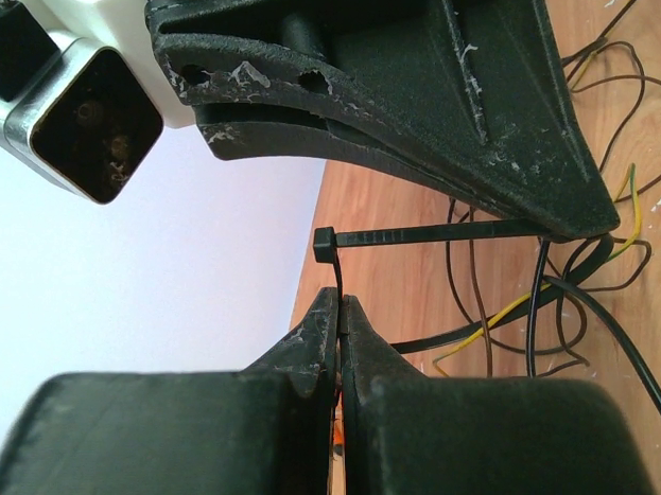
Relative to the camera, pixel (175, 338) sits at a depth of five hundred ninety-four millimetres.
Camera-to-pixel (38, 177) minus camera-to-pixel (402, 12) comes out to four hundred sixty-nine millimetres.
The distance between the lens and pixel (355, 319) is one hundred thirteen millimetres.
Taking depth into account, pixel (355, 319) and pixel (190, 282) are five hundred fifty-seven millimetres apart.
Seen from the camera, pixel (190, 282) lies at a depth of six hundred twenty-five millimetres.
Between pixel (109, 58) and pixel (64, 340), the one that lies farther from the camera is pixel (64, 340).
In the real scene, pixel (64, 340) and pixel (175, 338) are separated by one hundred thirty-six millimetres, point to point.
